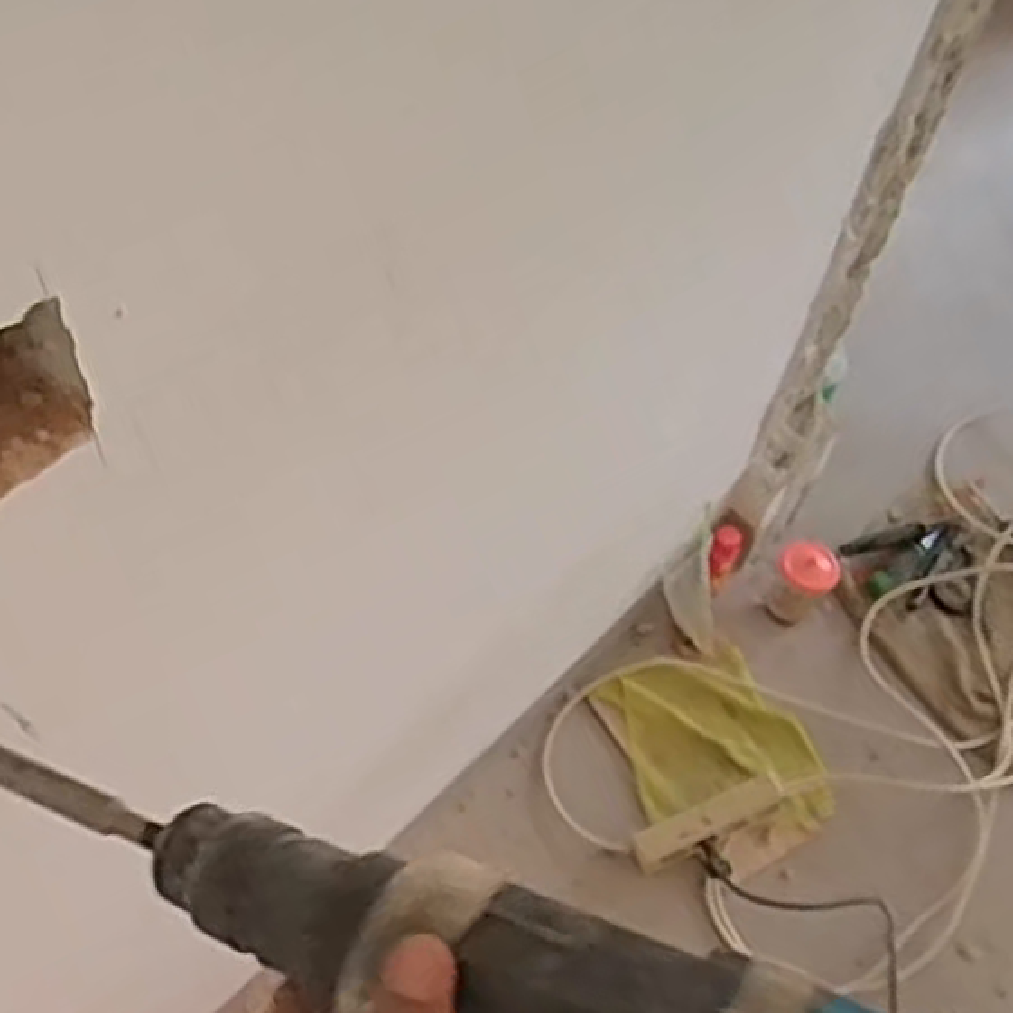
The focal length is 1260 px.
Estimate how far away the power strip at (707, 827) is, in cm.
158.7
